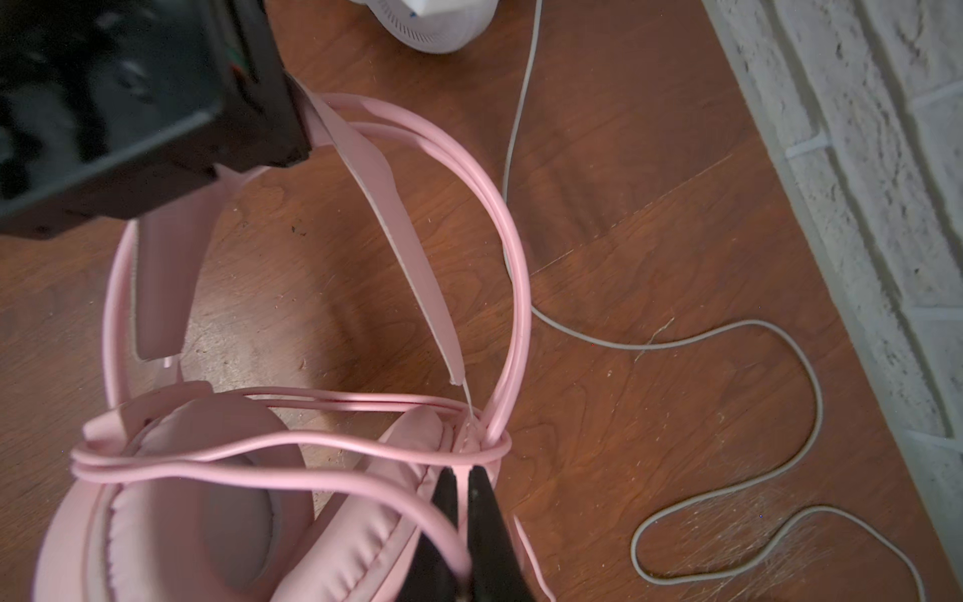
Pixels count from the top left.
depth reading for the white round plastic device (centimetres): 23.2
